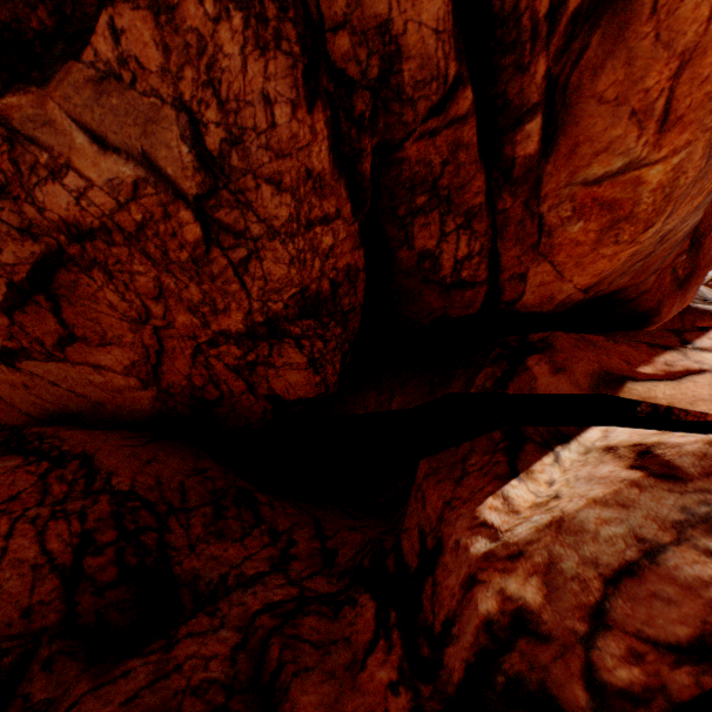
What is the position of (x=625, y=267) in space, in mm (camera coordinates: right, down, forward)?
(4996, -1653, 6939)

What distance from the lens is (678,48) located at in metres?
4.68

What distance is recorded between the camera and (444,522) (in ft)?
14.5

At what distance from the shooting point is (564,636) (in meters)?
3.21

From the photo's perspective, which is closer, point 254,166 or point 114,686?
point 114,686

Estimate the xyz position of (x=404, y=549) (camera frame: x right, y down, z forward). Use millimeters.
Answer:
(629, 2491, 4910)

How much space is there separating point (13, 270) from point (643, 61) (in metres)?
10.1

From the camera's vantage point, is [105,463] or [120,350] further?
[120,350]

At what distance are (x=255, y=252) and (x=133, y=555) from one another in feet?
16.6

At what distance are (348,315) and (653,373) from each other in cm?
508

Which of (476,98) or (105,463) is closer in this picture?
(476,98)

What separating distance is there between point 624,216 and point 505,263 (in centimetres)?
189

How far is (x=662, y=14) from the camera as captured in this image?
4604mm

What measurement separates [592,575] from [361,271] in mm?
5051

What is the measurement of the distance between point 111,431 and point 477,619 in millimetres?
7598

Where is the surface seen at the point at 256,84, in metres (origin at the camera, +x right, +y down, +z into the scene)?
(-1.39, -3.81, 5.18)

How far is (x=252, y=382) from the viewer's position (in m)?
8.05

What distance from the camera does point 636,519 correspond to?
11.5ft

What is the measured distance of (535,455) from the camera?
4.73 meters

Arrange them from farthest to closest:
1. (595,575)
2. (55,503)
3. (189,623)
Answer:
(55,503) → (189,623) → (595,575)

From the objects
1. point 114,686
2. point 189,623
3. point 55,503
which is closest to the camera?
point 114,686

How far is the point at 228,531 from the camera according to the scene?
6147mm

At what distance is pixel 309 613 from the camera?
4820 millimetres
